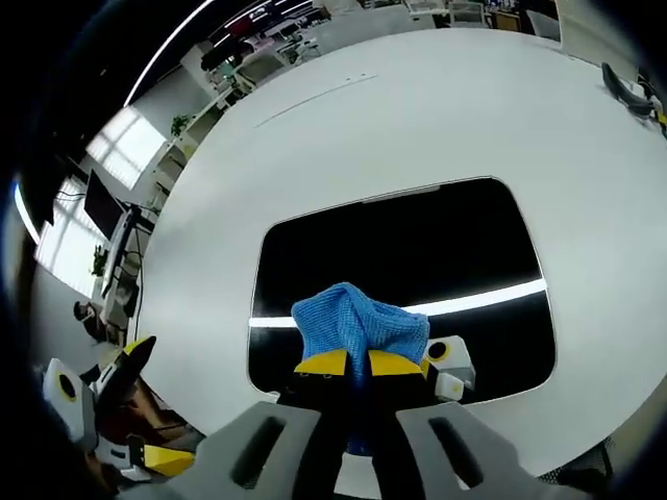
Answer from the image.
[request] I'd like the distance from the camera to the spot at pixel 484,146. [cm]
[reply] Looks like 16.3 centimetres.
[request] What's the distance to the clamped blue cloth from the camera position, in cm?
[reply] 10.6 centimetres, roughly.
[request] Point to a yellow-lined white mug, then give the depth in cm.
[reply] I can't find the yellow-lined white mug in this picture.
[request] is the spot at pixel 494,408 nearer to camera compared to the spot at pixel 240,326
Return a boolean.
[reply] true
